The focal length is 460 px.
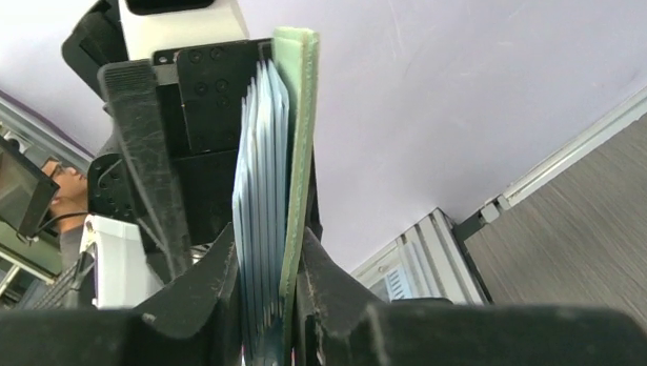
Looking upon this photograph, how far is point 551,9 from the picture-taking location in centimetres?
60.9

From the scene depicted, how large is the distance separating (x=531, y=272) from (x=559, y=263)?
0.03 m

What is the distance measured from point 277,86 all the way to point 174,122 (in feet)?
0.38

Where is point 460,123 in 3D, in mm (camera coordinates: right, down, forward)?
(198, -87, 689)

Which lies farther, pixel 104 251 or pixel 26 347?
pixel 104 251

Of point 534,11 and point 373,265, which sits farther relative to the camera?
point 373,265

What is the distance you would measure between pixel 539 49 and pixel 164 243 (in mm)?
615

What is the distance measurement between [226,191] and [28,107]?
57.7cm

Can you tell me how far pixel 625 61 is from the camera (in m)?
0.65

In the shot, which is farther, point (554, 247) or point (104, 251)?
point (554, 247)

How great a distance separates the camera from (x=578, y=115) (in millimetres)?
693

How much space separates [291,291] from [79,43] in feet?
0.78

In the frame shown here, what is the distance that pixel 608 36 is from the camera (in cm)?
63.3

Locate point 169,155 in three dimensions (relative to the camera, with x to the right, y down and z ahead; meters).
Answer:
(-0.066, -0.012, 0.188)

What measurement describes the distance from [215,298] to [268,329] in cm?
2.5

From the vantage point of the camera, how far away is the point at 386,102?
2.173 feet

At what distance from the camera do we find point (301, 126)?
0.09 m

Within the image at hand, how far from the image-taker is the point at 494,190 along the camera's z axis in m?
0.76

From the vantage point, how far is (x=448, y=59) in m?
0.64

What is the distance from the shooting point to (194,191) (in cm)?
20.5

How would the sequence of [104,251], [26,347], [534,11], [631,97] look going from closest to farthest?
[26,347] → [104,251] → [534,11] → [631,97]

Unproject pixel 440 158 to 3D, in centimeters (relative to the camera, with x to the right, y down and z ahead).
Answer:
(17.6, -3.8, 71.9)

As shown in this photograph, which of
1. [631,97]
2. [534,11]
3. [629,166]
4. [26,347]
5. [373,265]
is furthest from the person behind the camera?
[373,265]
